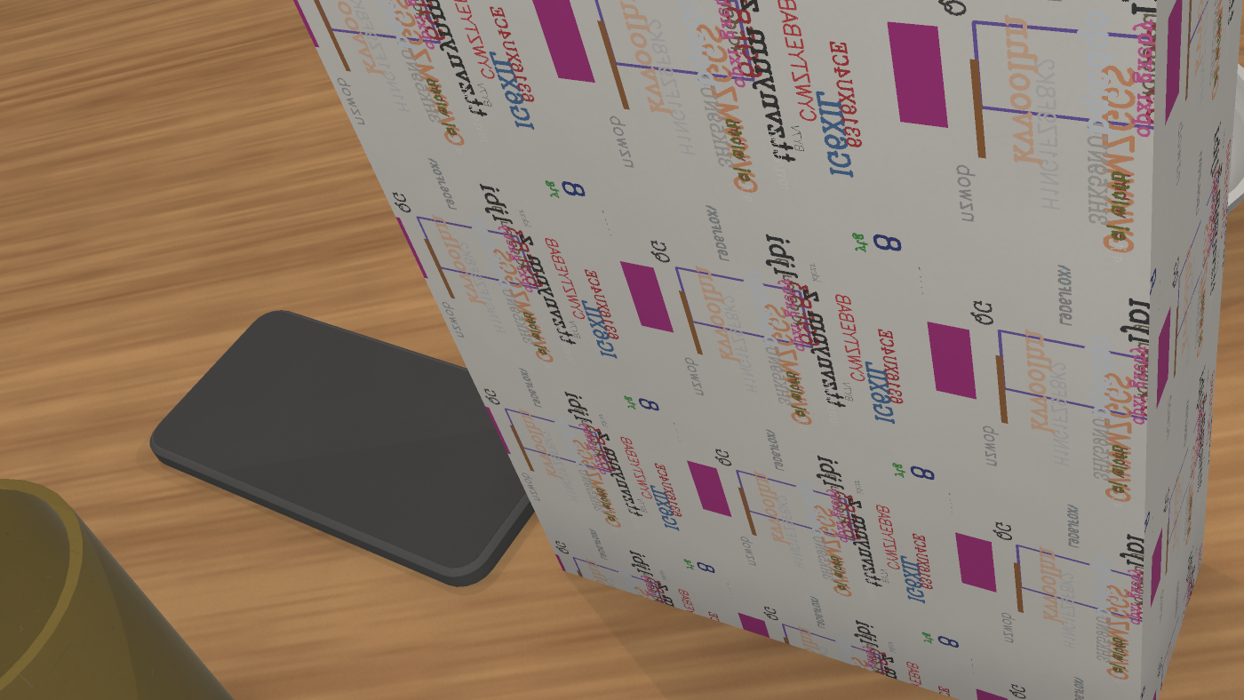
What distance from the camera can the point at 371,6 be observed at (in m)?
0.262

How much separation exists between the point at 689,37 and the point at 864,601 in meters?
0.159

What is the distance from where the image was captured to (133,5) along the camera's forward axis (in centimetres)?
70.2

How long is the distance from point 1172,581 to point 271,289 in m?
0.332

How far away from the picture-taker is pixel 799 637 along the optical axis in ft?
1.199

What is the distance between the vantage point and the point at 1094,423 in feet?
0.825

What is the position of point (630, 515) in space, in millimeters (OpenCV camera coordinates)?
(2, 41, 361)

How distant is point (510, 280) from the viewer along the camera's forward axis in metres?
0.307

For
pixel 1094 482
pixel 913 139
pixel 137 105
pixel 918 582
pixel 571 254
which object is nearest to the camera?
pixel 913 139

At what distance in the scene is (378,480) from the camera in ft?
1.428

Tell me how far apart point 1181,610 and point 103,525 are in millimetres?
322

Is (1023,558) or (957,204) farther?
(1023,558)

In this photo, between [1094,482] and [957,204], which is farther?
[1094,482]

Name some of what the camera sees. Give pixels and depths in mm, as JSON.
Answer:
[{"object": "phone", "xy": [354, 445], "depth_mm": 448}]

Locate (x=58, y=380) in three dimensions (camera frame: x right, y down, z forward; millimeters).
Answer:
(-202, 11, 518)

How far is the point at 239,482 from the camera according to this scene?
44.9 cm

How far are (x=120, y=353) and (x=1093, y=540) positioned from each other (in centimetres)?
36.7

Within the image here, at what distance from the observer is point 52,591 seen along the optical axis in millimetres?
368
